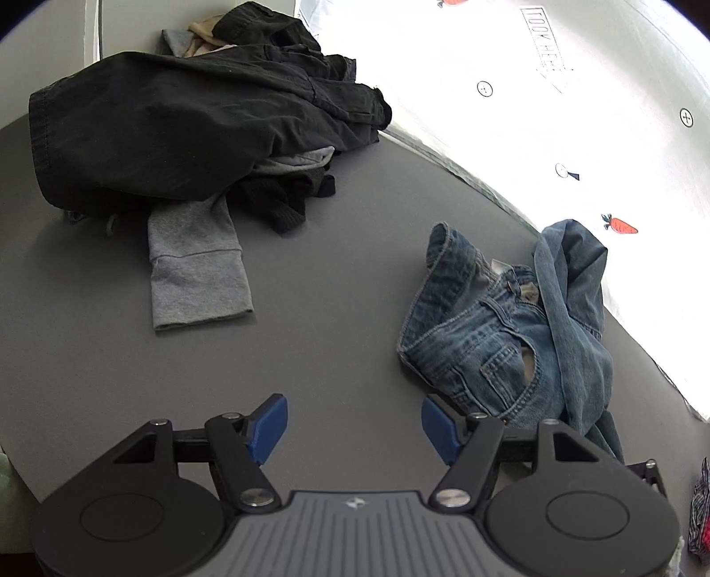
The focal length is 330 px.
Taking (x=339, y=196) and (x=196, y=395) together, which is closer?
(x=196, y=395)

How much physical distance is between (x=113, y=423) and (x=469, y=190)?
2.179ft

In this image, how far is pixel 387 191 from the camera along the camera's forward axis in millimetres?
490

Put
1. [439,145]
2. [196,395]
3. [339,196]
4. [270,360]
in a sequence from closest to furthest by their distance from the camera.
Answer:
[196,395] → [270,360] → [339,196] → [439,145]

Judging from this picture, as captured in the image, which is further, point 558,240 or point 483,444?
point 558,240

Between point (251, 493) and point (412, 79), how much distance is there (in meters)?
0.68

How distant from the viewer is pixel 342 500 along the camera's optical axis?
0.197ft

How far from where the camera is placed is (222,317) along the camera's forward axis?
29.3 cm

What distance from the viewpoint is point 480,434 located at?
0.09 m

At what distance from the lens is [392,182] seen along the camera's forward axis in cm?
50.9

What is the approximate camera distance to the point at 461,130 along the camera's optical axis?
0.53m

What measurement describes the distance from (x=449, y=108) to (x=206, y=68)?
439 mm

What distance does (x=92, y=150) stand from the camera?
0.668ft

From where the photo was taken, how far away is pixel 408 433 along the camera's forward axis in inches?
11.77

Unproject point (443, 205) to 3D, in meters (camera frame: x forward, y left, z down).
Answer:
(0.525, -0.152, -0.197)

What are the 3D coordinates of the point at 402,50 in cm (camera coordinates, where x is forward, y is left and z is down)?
(46.5, -9.1, -50.8)

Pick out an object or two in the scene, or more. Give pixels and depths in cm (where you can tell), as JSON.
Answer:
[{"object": "white sheet", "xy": [554, 133], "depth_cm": 41.3}, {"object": "grey sleeve", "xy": [196, 266], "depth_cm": 30.4}, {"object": "jeans", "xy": [511, 329]}]

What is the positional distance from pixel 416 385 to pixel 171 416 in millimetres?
233
